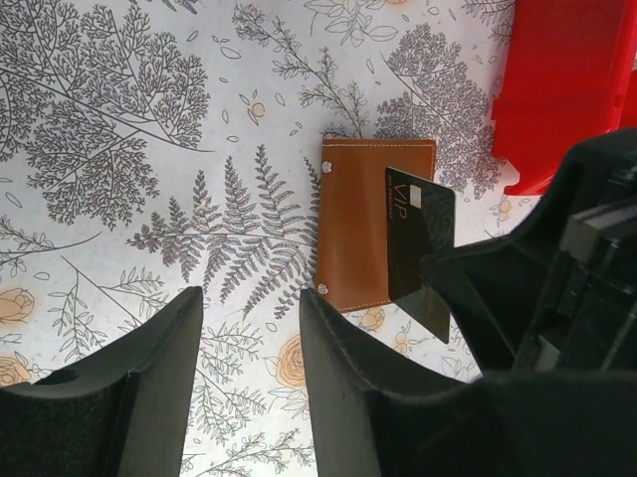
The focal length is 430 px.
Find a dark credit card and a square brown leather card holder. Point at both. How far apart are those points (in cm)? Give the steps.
Dark credit card: pixel (421, 201), depth ≈ 21.0 cm
Square brown leather card holder: pixel (350, 275), depth ≈ 26.2 cm
Offset across the image ≈ 4.7 cm
Depth offset = 26.2 - 21.0 = 5.2 cm
Distance = sqrt(offset across the image^2 + depth offset^2) = sqrt(4.7^2 + 5.2^2) = 7.0 cm
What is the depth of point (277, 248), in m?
0.256
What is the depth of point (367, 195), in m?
0.252
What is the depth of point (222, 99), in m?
0.225
